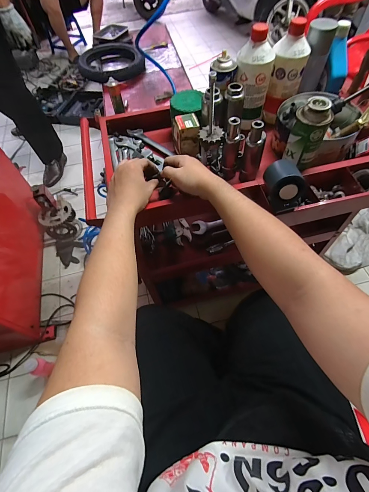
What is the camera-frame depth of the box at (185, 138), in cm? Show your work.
Opposite edges: (192, 113), (192, 156)
Physical size parallel to the image plane ≈ 10.7 cm
Size in pixels = 156 - 113 = 43 px
Focal length ≈ 260 px
Depth = focal length * physical size / size in pixels = 260 * 10.7 / 43 = 64.7 cm
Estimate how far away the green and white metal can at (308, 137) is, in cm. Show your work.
Opposite edges: (323, 96), (291, 160)
Physical size parallel to the image plane ≈ 15.0 cm
Size in pixels = sqrt((323 - 291)^2 + (160 - 96)^2) = 72 px
Depth = focal length * physical size / size in pixels = 260 * 15.0 / 72 = 54.2 cm
